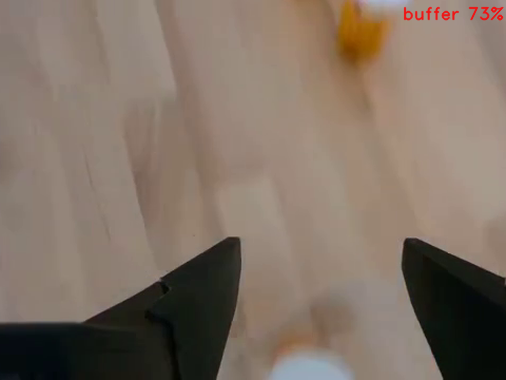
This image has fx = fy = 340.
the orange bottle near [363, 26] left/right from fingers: right by 38 millimetres
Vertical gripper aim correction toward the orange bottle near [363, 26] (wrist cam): up
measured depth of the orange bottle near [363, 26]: 241 millimetres
